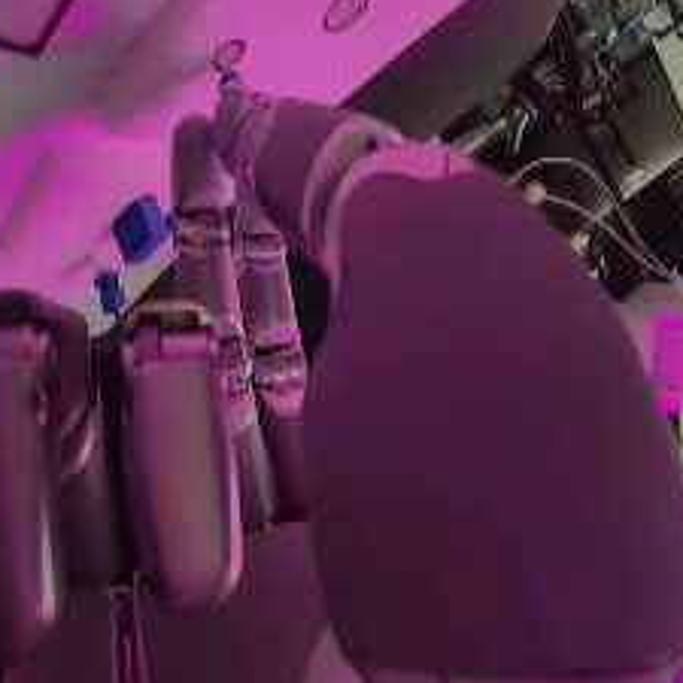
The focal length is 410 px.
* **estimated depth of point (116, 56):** 92 millimetres.
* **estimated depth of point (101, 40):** 84 millimetres.
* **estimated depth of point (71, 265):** 178 millimetres.
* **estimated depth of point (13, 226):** 121 millimetres.
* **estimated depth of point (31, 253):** 144 millimetres.
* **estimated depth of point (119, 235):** 166 millimetres.
